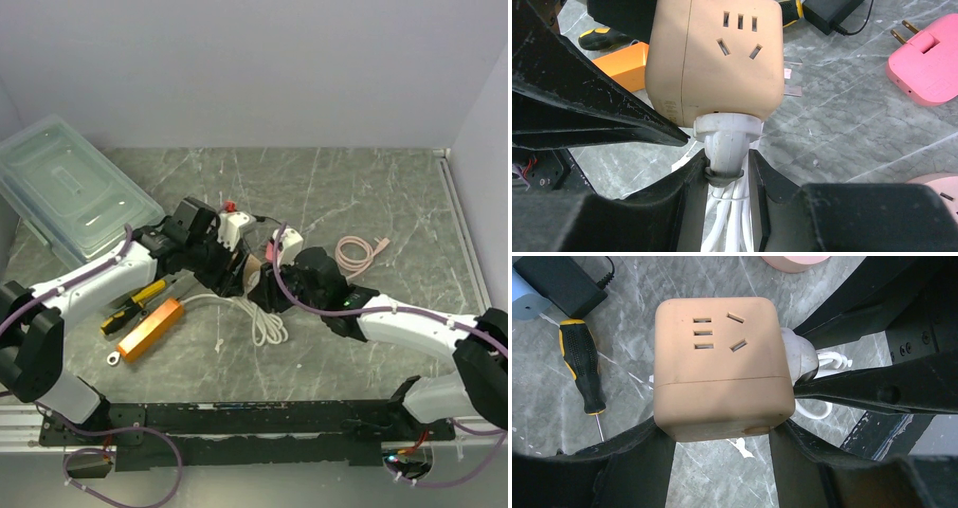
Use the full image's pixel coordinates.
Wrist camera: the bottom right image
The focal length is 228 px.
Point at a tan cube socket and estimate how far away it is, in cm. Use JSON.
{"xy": [719, 366], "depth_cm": 9.0}
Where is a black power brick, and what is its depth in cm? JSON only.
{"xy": [562, 282], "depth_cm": 17.4}
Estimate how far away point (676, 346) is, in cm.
9.0
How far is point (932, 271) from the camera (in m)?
0.090
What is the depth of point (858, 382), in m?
0.105
